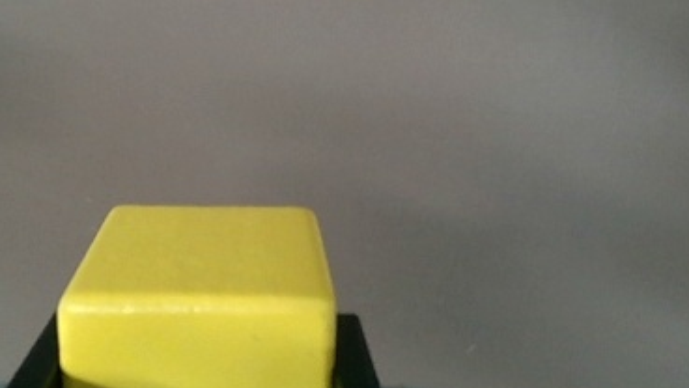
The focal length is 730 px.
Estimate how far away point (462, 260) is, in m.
0.397
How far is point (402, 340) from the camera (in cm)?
40.9
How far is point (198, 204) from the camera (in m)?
0.393
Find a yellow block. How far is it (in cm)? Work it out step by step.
Pixel: (198, 312)
Endpoints: (64, 371), (329, 371)
Span in pixels = 329 - 64 = 265 px
Physical span ~ 4.8 cm
Depth = focal length * physical span / span in pixels = 730 * 4.8 / 265 = 13.2 cm
